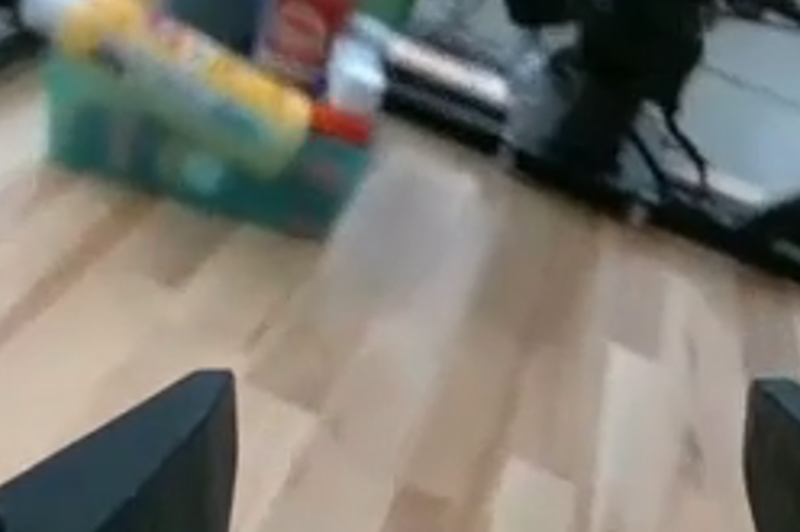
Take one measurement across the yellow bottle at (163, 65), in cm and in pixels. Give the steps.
Physical size ≈ 4.7 cm
Opposite edges: (141, 104), (185, 29)
Size in pixels = √((185 - 141)² + (104 - 29)²) = 87 px
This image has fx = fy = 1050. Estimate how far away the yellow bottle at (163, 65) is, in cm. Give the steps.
Distance = focal length × physical size / size in pixels = 1050 × 4.7 / 87 = 56.7 cm
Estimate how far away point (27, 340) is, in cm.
45.7
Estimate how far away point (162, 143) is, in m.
0.58
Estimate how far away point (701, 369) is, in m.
0.64
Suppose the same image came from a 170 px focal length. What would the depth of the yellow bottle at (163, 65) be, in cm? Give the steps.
Distance = focal length × physical size / size in pixels = 170 × 4.7 / 87 = 9.2 cm
